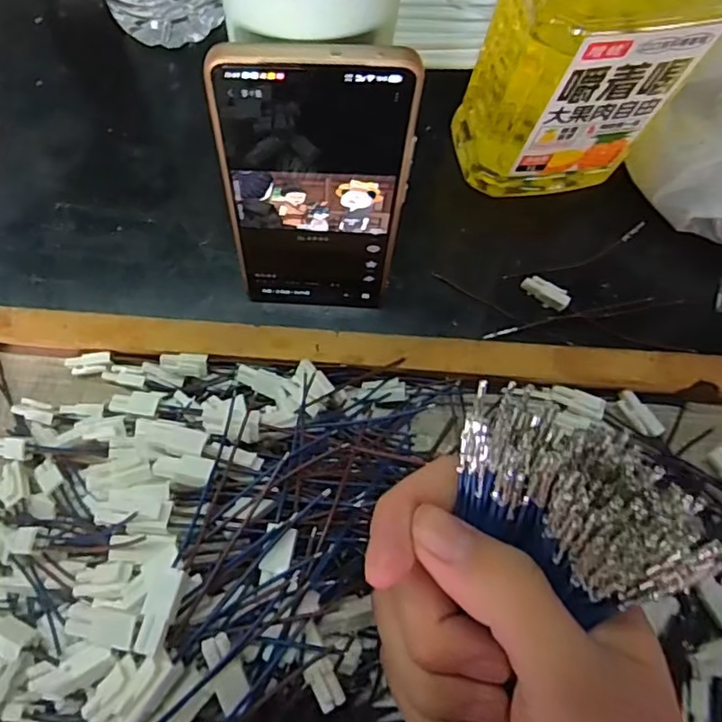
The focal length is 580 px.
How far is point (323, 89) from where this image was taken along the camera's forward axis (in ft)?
1.04

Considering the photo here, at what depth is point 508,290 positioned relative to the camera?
34.9cm

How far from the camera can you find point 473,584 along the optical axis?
16.8 centimetres

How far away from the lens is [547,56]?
0.25 metres

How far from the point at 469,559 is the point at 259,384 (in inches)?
6.19

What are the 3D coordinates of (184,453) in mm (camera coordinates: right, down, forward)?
(-74, 35, 240)

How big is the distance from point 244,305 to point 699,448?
253 millimetres

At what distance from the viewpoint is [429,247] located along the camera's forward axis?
353 millimetres

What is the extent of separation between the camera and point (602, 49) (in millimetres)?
238

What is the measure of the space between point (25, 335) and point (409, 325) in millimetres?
218

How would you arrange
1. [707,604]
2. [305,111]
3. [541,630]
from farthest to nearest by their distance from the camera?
[305,111] → [707,604] → [541,630]

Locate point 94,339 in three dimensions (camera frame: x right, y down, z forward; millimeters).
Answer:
(-148, -14, 306)

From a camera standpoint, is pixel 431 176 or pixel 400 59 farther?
pixel 431 176

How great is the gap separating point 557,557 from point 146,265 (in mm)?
271

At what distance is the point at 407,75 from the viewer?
0.631 ft

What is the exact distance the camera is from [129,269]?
337 millimetres

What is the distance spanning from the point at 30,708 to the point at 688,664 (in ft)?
0.91

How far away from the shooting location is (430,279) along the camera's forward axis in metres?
0.35

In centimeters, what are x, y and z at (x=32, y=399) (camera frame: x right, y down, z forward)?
(-18.5, 1.9, 31.2)

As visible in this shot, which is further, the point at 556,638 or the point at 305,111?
the point at 305,111

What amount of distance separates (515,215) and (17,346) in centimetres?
31.7

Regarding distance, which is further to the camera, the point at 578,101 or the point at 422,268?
the point at 422,268

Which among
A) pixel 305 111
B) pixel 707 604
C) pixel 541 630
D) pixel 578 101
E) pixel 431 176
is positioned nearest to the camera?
pixel 541 630
